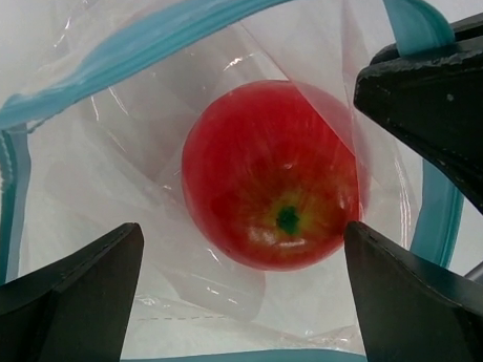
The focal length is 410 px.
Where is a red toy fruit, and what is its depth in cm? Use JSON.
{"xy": [270, 179], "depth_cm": 14.1}
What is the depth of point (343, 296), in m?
0.237
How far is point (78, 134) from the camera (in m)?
0.197
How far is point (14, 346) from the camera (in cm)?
6.9
